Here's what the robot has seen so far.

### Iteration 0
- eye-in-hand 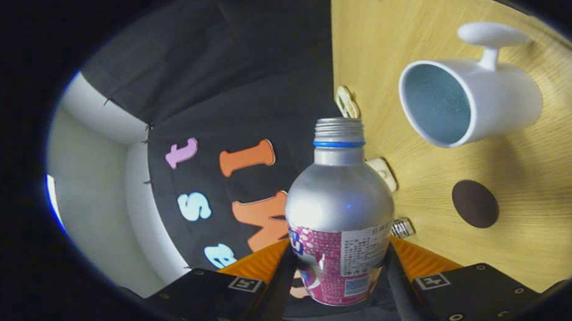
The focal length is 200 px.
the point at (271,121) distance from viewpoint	740mm

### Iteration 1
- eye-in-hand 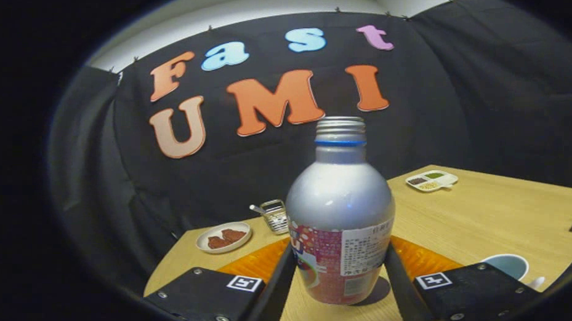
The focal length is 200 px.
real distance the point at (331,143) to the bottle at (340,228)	50mm
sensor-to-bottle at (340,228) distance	90mm

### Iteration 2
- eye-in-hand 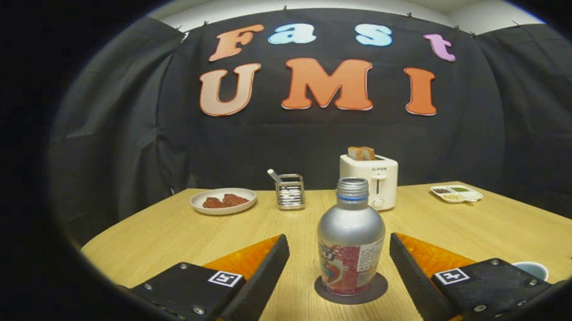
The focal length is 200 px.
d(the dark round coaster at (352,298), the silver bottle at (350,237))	97mm
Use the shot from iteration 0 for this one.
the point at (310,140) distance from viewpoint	710mm
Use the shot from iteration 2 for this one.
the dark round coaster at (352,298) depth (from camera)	155mm
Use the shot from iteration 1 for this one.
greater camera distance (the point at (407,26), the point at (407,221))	the point at (407,26)
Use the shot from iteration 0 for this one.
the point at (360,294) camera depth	101mm
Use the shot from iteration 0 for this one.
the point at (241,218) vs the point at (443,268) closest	the point at (443,268)
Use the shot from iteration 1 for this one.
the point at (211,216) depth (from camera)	743mm
